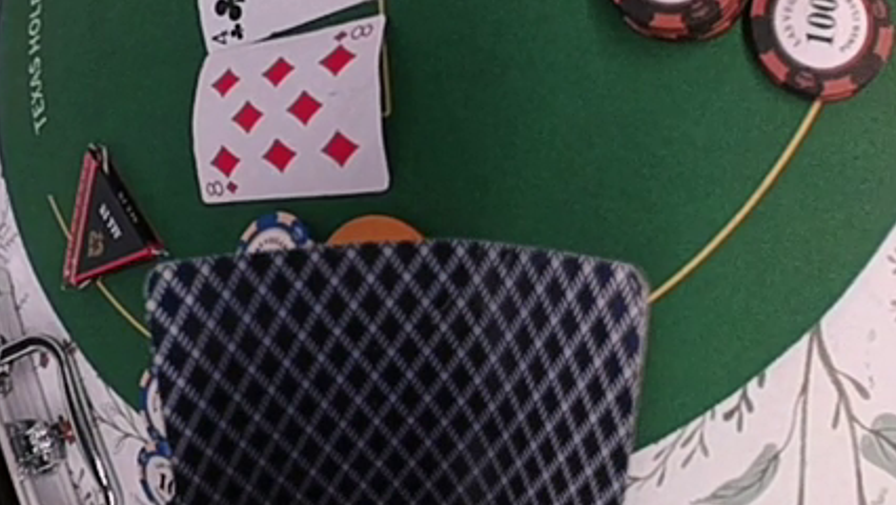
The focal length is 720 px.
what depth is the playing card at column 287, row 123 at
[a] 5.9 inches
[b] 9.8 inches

[b]

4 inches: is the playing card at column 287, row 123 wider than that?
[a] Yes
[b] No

[b]

